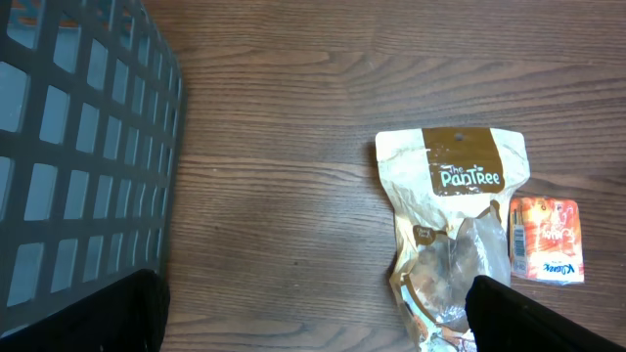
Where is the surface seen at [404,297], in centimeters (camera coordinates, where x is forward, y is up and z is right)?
(27.6, -10.5, 7.8)

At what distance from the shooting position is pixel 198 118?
1.120ft

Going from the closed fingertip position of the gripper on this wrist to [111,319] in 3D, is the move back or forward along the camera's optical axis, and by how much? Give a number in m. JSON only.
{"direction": "back", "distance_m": 0.021}

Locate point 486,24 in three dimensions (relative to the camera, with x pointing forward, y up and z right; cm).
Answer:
(34.6, 16.8, 18.9)

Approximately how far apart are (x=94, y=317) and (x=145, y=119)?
0.204m

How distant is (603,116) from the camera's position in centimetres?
33.1

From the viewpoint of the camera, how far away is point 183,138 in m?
0.340

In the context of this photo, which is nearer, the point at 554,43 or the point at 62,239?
the point at 62,239

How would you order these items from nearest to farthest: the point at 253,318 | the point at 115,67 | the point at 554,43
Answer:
the point at 115,67 → the point at 253,318 → the point at 554,43

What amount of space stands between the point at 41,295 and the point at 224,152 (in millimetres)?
207

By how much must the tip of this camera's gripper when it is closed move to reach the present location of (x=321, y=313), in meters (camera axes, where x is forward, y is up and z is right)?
(0.219, -0.101, 0.008)

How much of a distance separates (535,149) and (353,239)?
0.212m

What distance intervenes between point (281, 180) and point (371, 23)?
0.199 m

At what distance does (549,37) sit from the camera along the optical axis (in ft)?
1.125

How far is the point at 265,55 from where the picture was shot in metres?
0.348

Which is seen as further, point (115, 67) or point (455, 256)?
point (455, 256)

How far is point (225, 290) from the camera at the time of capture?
1.048ft

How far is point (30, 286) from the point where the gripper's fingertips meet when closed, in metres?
0.139

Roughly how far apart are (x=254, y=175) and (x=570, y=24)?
1.249ft

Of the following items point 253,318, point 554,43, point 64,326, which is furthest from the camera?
point 554,43

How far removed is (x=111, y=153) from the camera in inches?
7.85

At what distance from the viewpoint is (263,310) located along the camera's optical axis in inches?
12.44

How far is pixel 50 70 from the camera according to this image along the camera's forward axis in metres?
0.143

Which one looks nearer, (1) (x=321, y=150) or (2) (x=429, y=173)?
(2) (x=429, y=173)

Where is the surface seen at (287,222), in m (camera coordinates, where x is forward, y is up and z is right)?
(0.326, -0.046, -0.028)

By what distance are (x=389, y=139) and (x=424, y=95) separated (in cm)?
7.9

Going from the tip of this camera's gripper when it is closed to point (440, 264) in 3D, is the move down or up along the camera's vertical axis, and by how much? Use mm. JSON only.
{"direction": "down", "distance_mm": 45}
